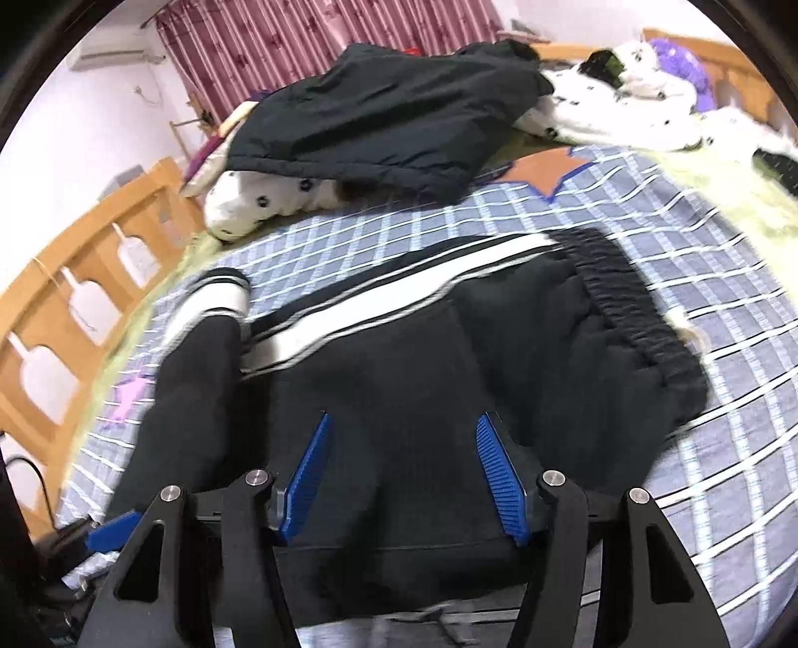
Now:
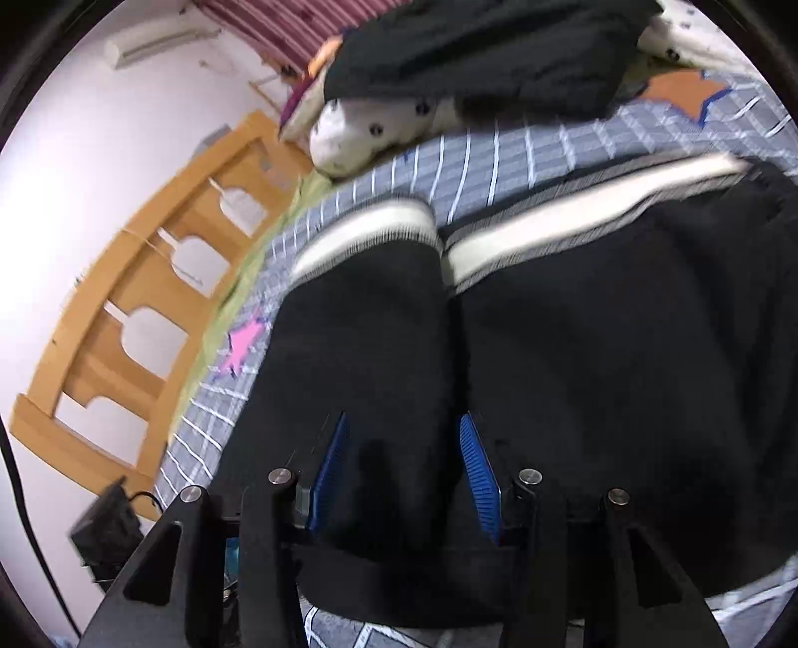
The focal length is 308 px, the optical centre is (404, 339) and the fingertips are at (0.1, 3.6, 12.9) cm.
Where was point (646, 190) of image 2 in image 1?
[458, 271]
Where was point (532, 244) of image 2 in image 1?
[354, 323]
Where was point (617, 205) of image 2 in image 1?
[430, 285]
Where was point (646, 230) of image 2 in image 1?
[450, 304]
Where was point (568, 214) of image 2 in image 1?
[387, 296]
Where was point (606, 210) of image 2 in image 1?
[420, 290]
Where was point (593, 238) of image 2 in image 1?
[404, 314]
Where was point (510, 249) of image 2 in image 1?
[334, 326]
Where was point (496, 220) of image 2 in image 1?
[329, 301]
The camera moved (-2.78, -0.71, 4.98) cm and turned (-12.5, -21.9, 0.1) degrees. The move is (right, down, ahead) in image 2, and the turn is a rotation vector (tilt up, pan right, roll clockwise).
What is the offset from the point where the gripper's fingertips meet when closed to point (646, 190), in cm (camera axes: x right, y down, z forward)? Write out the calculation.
Same point in image 1: (458, 271)
Lens distortion: too large to triangulate
Depth ≈ 11.5 cm
Right of the camera ≈ 13.4 cm
Down from the camera ≈ -8.3 cm
From the fingertips = (right, down, depth) - fingertips = (13.4, -8.3, 11.5) - (0.1, 3.6, 12.9) = (13.3, -11.9, -1.4) cm
Between the fingers? no
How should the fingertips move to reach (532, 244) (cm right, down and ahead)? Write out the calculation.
Same point in image 1: (354, 323)
Lens distortion: too large to triangulate
Depth ≈ 16.4 cm
Right of the camera ≈ 7.6 cm
Down from the camera ≈ -5.6 cm
From the fingertips = (right, down, depth) - fingertips = (7.6, -5.6, 16.4) - (0.1, 3.6, 12.9) = (7.5, -9.2, 3.5) cm
Between the fingers? no
